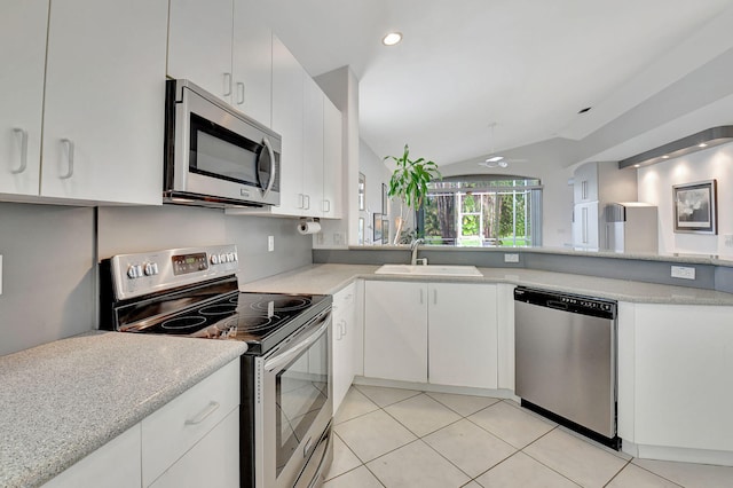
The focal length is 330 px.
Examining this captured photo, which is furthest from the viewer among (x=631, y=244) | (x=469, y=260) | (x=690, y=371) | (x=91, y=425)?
(x=631, y=244)

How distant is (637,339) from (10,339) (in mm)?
2552

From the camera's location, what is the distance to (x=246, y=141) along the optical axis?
4.65 ft

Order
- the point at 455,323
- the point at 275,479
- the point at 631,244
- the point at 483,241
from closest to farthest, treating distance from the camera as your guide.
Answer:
1. the point at 275,479
2. the point at 455,323
3. the point at 631,244
4. the point at 483,241

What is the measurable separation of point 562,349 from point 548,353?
96 mm

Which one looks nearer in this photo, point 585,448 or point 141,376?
point 141,376

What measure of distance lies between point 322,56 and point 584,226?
20.0 ft

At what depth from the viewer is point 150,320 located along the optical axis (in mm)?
1215

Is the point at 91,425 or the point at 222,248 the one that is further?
the point at 222,248

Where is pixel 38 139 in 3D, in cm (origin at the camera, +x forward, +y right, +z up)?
(71, -71, 23)

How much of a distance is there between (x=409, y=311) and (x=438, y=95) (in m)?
2.51

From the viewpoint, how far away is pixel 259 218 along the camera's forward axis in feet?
6.96

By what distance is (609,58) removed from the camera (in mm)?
3471

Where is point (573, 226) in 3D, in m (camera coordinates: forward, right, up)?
(6.95, 4.42, 0.38)

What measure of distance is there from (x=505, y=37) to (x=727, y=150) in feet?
11.7

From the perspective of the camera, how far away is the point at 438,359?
2.34 metres

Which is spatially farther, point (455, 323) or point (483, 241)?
point (483, 241)

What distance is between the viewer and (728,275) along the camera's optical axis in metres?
1.76

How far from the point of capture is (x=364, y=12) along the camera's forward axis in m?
2.12

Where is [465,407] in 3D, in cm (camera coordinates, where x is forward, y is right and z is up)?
(222, 68, -112)

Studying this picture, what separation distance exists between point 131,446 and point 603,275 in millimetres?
2721

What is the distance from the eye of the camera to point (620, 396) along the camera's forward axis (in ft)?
5.82

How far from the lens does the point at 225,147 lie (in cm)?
130
